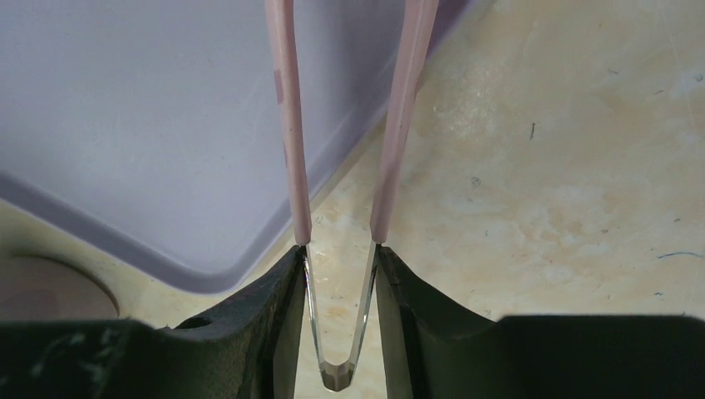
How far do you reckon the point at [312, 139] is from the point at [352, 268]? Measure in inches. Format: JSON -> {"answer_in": 3.2}
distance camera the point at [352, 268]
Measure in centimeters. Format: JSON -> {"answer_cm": 20.2}
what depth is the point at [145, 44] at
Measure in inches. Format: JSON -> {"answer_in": 5.6}
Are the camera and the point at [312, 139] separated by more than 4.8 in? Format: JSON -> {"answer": true}
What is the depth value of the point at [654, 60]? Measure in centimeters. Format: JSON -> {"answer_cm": 12.6}
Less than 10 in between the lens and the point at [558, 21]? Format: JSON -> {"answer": true}
